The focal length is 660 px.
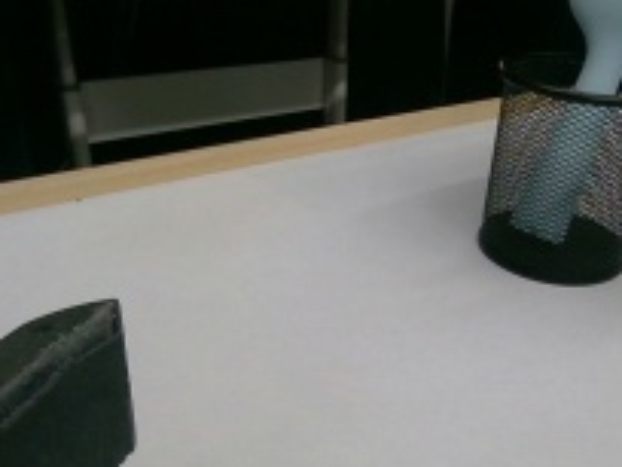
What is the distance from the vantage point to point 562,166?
0.999 ft

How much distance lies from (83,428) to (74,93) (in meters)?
1.65

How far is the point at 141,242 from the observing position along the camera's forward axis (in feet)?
1.19

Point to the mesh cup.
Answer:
(571, 175)

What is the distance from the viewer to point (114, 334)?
3.30 inches

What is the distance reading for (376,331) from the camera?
11.65 inches

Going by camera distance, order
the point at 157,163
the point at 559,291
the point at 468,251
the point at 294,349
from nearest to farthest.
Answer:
the point at 294,349
the point at 559,291
the point at 468,251
the point at 157,163

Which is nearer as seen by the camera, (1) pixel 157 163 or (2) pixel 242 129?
(1) pixel 157 163

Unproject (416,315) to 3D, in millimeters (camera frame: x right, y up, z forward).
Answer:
(50, -39, 306)

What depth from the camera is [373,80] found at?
2.13m

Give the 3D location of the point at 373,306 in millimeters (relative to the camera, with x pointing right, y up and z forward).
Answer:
(30, -35, 312)

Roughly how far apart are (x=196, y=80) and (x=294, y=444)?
1.72 meters

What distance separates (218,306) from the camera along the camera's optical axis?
311 mm

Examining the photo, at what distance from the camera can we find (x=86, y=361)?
78mm

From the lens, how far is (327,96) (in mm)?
2047

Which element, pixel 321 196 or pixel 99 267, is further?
pixel 321 196

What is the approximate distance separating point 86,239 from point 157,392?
133 mm

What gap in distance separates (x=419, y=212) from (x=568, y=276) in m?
0.11
